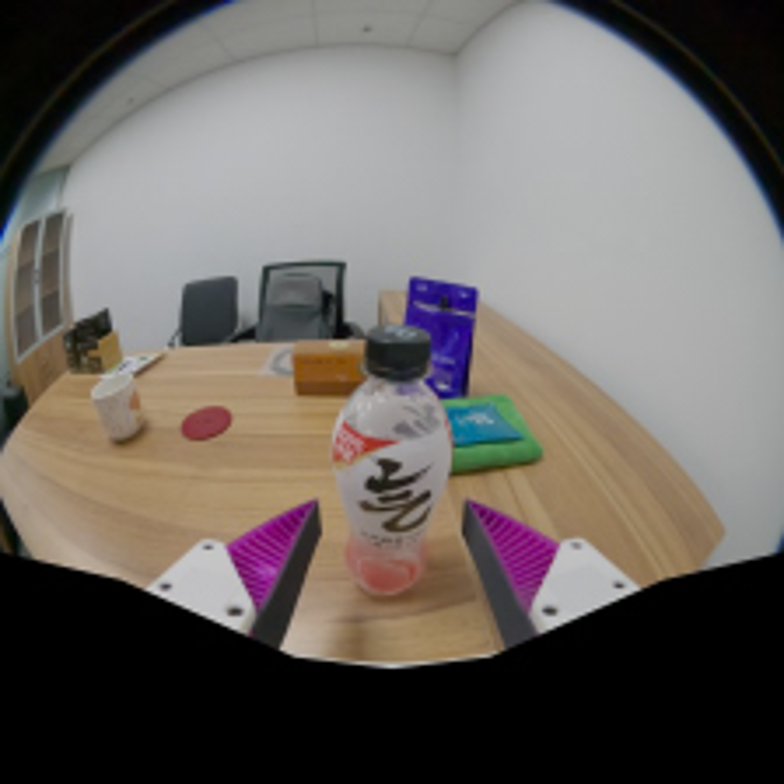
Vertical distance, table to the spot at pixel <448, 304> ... 6.3 inches
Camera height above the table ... 9.9 inches
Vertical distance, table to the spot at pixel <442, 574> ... 0.0 inches
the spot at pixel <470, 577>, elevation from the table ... 0.0 inches
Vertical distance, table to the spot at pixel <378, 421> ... 6.9 inches
